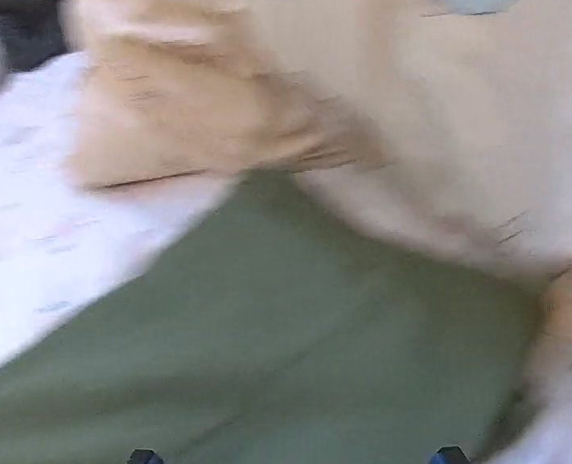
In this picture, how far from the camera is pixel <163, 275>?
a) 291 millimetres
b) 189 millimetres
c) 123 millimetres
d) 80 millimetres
a
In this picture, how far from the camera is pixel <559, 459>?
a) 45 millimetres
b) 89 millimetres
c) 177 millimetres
c
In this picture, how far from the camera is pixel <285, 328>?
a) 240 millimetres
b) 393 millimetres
a
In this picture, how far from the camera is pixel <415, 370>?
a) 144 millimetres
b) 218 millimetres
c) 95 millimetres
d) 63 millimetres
b
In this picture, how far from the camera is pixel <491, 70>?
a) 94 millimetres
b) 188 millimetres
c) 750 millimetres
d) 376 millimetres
b
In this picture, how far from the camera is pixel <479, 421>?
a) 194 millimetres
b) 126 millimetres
a
